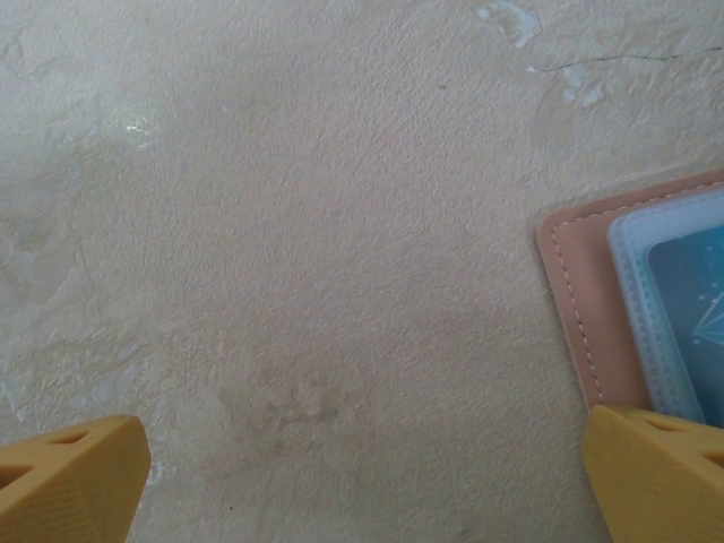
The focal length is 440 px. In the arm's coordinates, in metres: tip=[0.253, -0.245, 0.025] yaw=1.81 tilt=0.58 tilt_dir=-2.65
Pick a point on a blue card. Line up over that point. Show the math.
Blue card: pixel (687, 265)
Where the gripper would land: (369, 417)
Error right in the image ≈ 0.065 m
Error up in the image ≈ 0.035 m
Image right, in the arm's axes = (cos(yaw), sin(yaw)) = (cos(1.81), sin(1.81)) = (-0.237, 0.972)
Image up, in the arm's axes = (-sin(yaw), cos(yaw)) = (-0.972, -0.237)
Move = error right × image right + error up × image up = 0.065 × (-0.237, 0.972) + 0.035 × (-0.972, -0.237) = (-0.049, 0.055) m
Goal = tip + move = (0.253, -0.245) + (-0.049, 0.055) = (0.204, -0.190) m
Distance to move = √((-0.049)² + 0.055²) = 0.074 m
Already lined up (within 0.02 m)? 0.074 ≥ 0.02, so no
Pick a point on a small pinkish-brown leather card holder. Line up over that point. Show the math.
Small pinkish-brown leather card holder: pixel (571, 236)
Where the gripper would land: (369, 417)
Error right in the image ≈ 0.046 m
Error up in the image ≈ 0.042 m
Image right, in the arm's axes = (cos(yaw), sin(yaw)) = (cos(1.81), sin(1.81)) = (-0.237, 0.972)
Image up, in the arm's axes = (-sin(yaw), cos(yaw)) = (-0.972, -0.237)
Move = error right × image right + error up × image up = 0.046 × (-0.237, 0.972) + 0.042 × (-0.972, -0.237) = (-0.052, 0.035) m
Goal = tip + move = (0.253, -0.245) + (-0.052, 0.035) = (0.201, -0.210) m
Distance to move = √((-0.052)² + 0.035²) = 0.063 m
Already lined up (within 0.02 m)? 0.063 ≥ 0.02, so no
